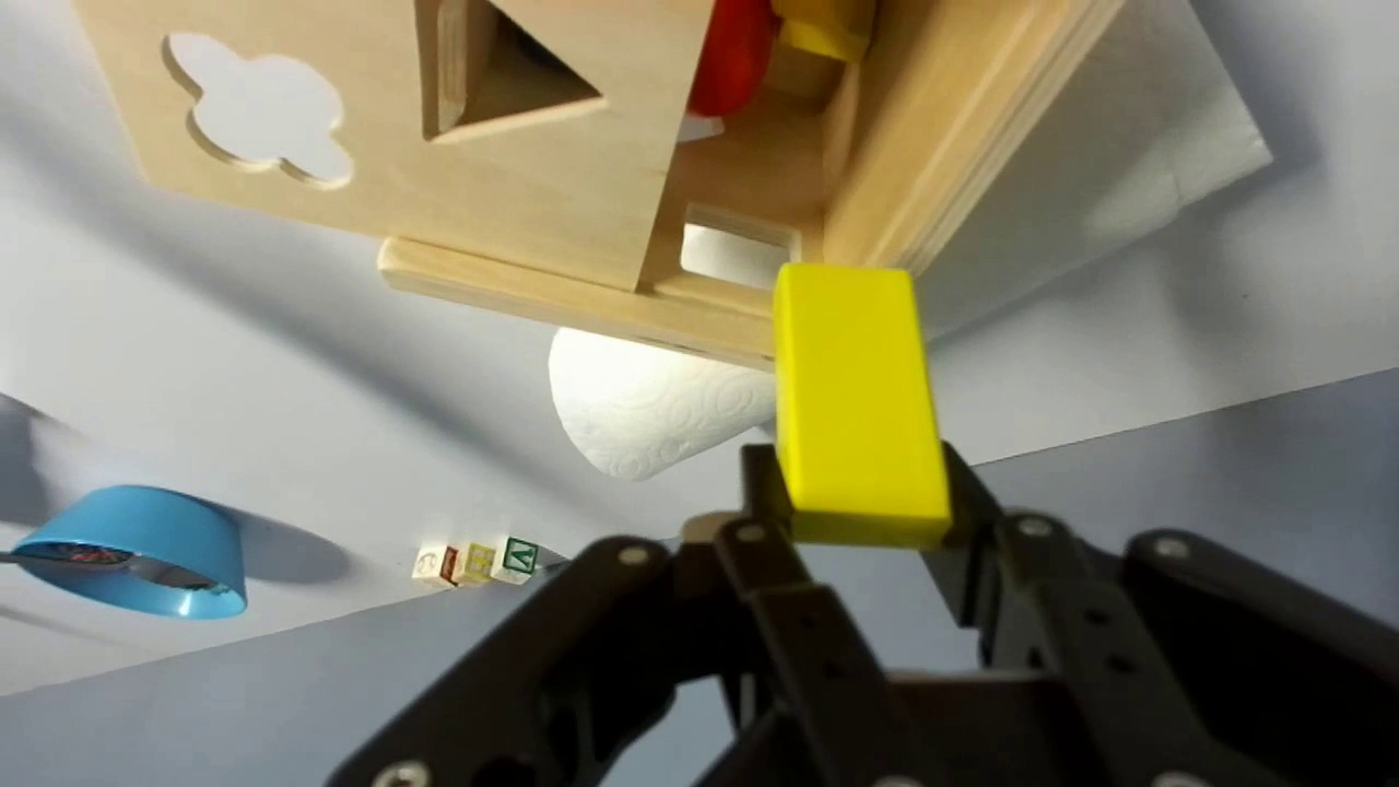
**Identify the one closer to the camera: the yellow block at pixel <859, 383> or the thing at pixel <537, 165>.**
yellow block

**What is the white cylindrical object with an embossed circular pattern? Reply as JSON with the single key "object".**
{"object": "paper towel roll"}

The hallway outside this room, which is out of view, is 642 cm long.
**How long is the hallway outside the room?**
The hallway is 642 cm long.

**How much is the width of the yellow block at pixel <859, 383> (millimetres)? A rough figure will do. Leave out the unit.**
32

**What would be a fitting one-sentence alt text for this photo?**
A black robotic gripper works beside a wooden shape-sorter box on a white table, with a paper towel roll, letter blocks and a blue bowl nearby.

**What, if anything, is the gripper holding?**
The gripper is holding a yellow rectangular block.

